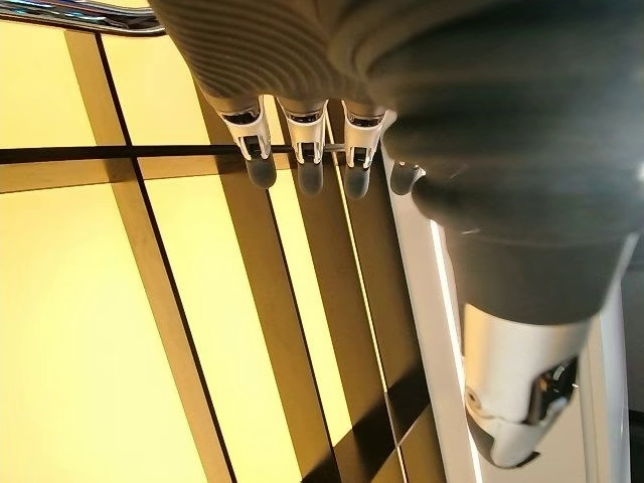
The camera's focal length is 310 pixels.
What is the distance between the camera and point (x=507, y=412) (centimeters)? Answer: ~8.0 cm
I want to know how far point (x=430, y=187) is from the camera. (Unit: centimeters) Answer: ~6.5 cm
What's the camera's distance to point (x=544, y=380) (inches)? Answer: ~2.9 in
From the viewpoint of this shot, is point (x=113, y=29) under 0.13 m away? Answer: no
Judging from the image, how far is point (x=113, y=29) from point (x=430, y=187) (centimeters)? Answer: ~36.0 cm
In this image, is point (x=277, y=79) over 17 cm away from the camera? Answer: no
